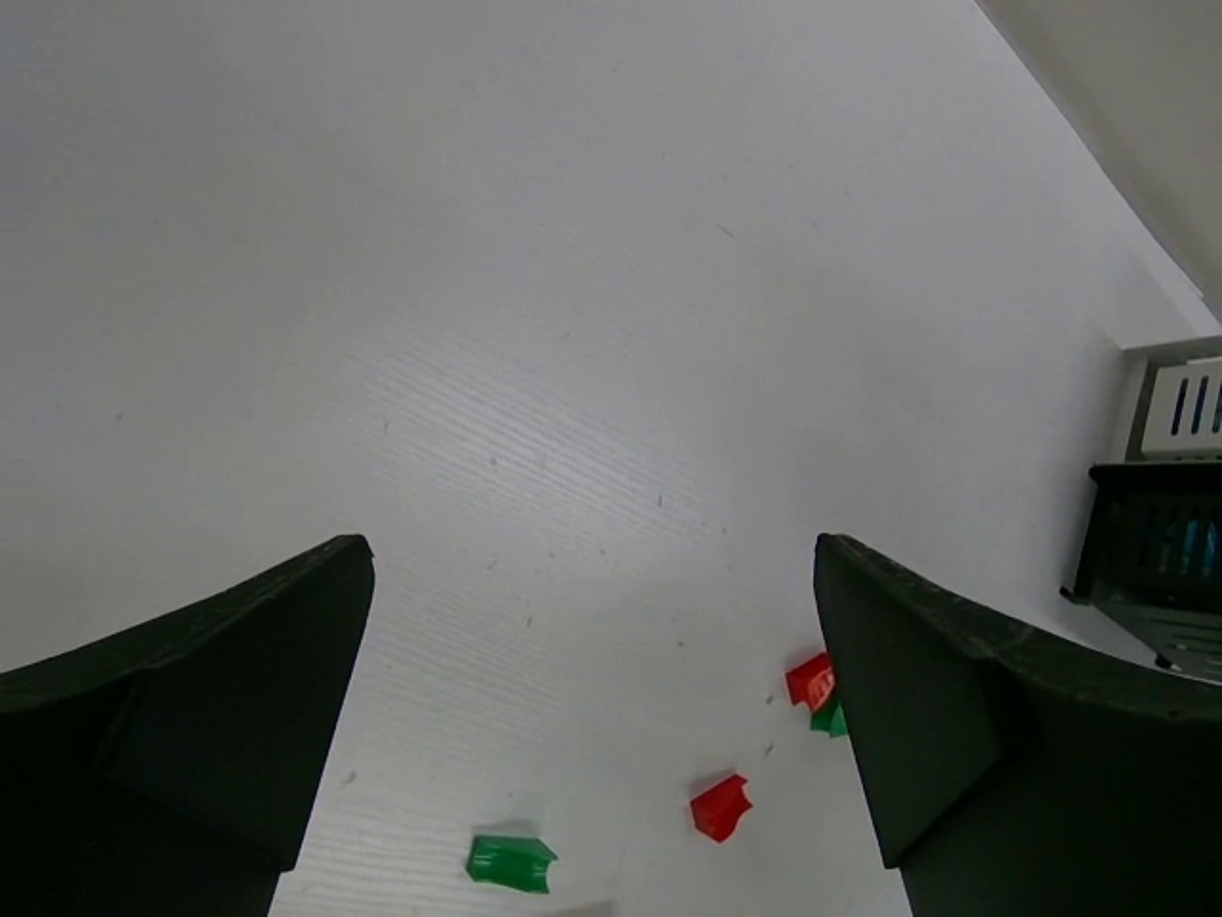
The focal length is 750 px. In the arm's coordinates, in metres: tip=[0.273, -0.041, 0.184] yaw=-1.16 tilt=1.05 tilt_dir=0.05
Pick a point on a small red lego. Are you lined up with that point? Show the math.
Small red lego: at (718, 807)
Spot straight below the gripper: (375, 533)
Gap right in the picture ≈ 0.171 m
Gap up in the picture ≈ -0.142 m
Picture right, in the arm's axes = (cos(yaw), sin(yaw)) = (cos(-1.16), sin(-1.16)) = (0.399, -0.917)
Picture up, in the arm's axes = (-sin(yaw), cos(yaw)) = (0.917, 0.399)
Move = gap right × picture right + gap up × picture up = 0.171 × (0.399, -0.917) + (-0.142) × (0.917, 0.399) = (-0.062, -0.213) m
New position = tip + move = (0.273, -0.041) + (-0.062, -0.213) = (0.211, -0.254) m
Distance to move = √((-0.062)² + (-0.213)²) = 0.222 m
Lined up (within 0.02 m)? 0.222 ≥ 0.02, so no
